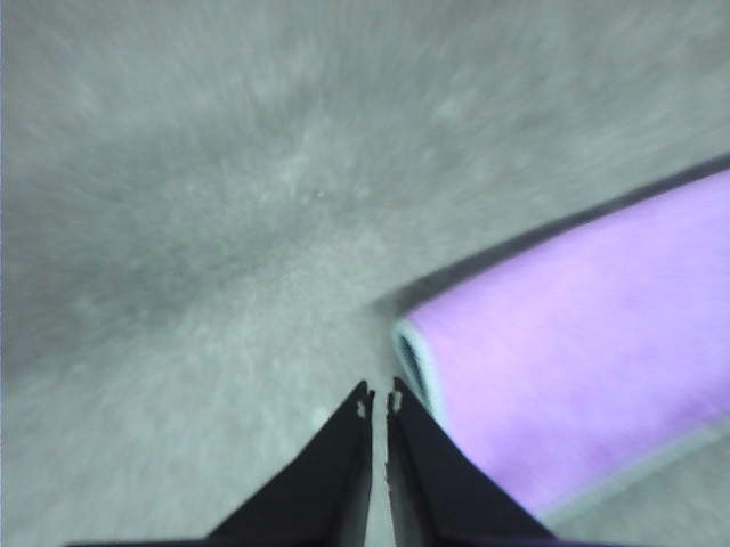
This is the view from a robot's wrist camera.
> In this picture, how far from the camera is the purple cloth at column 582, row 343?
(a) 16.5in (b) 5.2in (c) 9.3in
c
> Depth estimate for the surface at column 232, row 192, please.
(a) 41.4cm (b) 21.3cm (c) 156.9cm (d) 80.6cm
b
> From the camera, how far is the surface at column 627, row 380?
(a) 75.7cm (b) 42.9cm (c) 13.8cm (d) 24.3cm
d
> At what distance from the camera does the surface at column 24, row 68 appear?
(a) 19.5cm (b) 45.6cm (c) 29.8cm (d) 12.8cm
a
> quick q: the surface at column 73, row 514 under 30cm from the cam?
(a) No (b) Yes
b
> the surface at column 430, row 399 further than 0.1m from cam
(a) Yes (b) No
a
